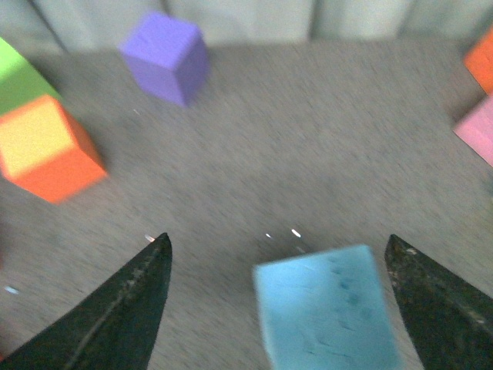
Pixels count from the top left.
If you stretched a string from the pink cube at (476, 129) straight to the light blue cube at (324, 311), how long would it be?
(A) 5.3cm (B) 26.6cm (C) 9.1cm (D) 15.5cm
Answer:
(B) 26.6cm
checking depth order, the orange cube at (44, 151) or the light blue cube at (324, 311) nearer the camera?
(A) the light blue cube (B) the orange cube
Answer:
(A) the light blue cube
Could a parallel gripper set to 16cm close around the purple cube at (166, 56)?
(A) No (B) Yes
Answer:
(B) Yes
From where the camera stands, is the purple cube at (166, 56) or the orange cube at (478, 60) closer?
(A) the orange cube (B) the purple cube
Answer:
(B) the purple cube
